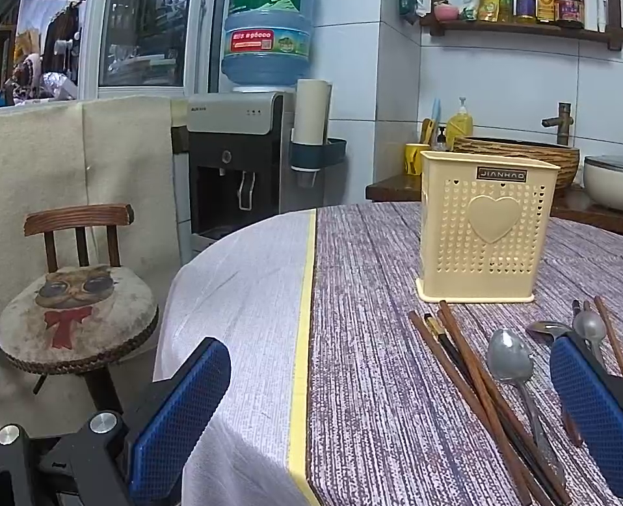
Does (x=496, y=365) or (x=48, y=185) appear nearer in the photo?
(x=496, y=365)

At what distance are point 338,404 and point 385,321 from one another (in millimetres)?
129

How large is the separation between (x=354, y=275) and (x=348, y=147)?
0.76m

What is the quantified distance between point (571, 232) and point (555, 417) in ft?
1.83

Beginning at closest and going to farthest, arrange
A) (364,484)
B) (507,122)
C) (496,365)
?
(364,484) < (496,365) < (507,122)

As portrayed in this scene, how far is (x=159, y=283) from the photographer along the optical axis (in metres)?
1.14

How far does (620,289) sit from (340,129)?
923mm

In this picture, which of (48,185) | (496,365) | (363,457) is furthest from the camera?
(48,185)

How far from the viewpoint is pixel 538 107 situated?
1.17m

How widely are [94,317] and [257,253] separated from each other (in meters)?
0.30

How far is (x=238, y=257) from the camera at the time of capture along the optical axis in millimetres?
543

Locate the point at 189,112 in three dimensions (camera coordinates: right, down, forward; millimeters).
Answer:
(-365, -393, 1067)

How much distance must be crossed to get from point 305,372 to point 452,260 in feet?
0.64

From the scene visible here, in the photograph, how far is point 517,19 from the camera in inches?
40.91

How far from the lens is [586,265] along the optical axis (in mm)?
488

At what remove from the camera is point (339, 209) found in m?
0.79

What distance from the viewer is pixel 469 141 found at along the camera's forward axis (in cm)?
99.2

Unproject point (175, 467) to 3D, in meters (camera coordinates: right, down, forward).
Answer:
(-0.035, 0.051, 0.082)

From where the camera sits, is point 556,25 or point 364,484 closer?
point 364,484

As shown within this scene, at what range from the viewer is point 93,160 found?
88.3 cm

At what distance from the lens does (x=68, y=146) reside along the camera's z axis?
0.81 meters

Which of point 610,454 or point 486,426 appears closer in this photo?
point 610,454

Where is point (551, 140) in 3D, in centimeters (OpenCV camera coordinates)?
(83.2, -39.2, 117.4)
